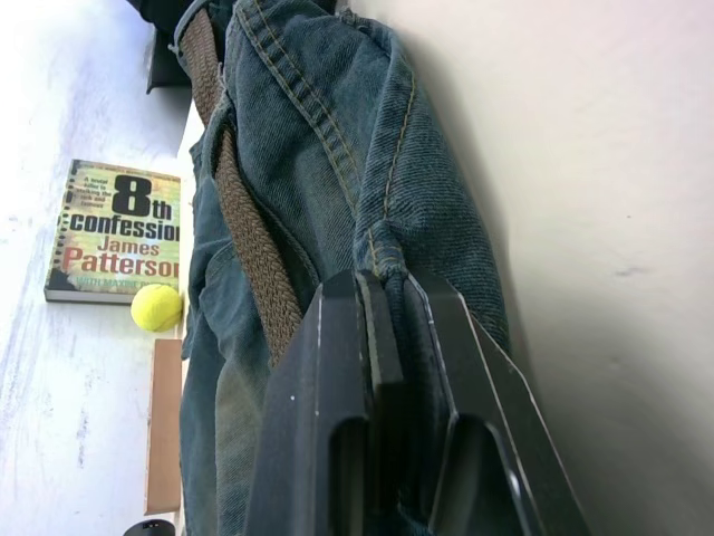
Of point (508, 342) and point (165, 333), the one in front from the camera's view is point (508, 342).
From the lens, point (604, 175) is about 8.2 centimeters away.
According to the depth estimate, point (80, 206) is 65.5 centimeters from the camera.
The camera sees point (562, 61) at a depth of 9.2 centimeters.
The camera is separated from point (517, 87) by 10.1 centimeters.
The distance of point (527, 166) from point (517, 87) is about 2.0 centimeters.
